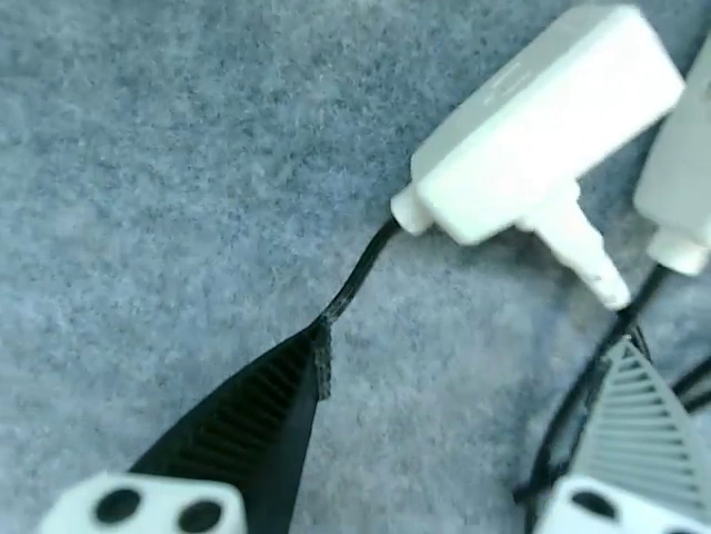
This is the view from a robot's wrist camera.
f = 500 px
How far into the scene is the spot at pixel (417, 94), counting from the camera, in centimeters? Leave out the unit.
11.7

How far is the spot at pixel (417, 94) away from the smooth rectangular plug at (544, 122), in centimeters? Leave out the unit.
3.5

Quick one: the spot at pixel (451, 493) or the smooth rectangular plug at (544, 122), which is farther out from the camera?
spot at pixel (451, 493)

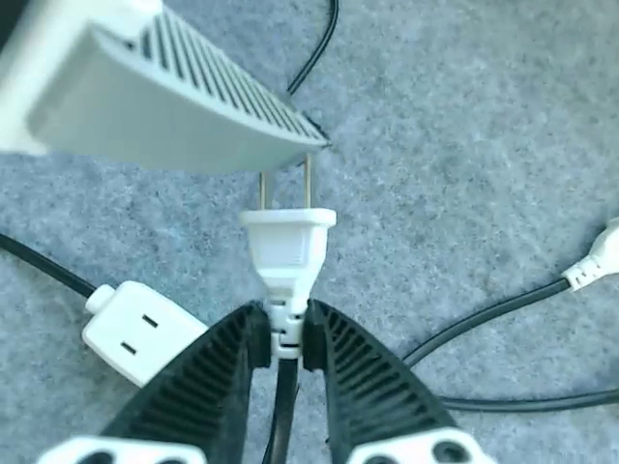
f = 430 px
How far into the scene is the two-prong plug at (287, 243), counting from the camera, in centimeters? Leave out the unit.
11.3

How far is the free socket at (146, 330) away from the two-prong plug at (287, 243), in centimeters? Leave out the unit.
8.0

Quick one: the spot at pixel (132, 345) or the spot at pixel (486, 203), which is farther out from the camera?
spot at pixel (486, 203)

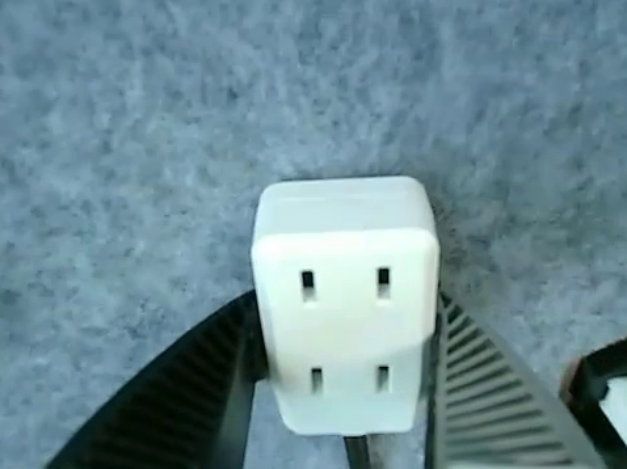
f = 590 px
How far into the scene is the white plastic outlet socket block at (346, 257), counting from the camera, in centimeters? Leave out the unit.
9.6

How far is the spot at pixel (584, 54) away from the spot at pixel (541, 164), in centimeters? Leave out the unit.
2.1

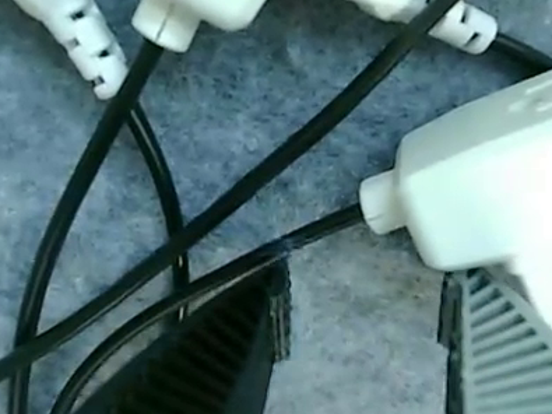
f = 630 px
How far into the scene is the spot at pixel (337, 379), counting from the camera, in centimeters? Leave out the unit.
13.6

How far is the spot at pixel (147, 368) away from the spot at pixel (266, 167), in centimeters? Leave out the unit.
3.7

